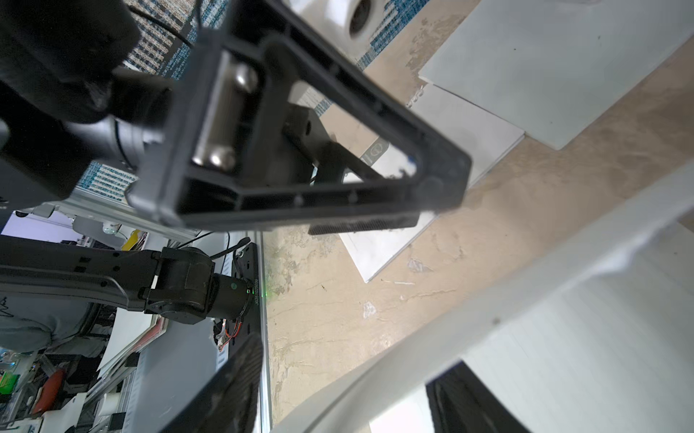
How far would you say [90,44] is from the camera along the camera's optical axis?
0.095 metres

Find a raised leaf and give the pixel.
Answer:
(507, 292)

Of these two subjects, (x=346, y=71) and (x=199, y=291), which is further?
(x=199, y=291)

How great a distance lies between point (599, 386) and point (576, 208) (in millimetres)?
113

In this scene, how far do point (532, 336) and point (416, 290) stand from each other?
9.5cm

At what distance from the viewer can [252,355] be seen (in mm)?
86

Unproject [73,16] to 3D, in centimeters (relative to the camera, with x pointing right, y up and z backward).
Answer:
(-9.8, 6.7, -8.8)

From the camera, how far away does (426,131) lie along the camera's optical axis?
68mm

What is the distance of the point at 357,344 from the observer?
0.878ft

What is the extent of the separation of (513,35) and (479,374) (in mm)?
331

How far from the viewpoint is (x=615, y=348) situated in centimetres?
15.3

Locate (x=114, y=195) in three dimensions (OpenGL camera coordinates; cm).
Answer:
(-53.4, 4.3, -56.8)

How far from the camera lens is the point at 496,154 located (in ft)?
0.795

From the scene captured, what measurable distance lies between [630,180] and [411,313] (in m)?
0.192

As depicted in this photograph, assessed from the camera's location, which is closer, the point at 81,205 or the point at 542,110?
the point at 542,110

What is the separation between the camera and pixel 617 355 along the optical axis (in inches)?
5.96

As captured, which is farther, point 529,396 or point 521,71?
point 521,71

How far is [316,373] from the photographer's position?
0.287 m
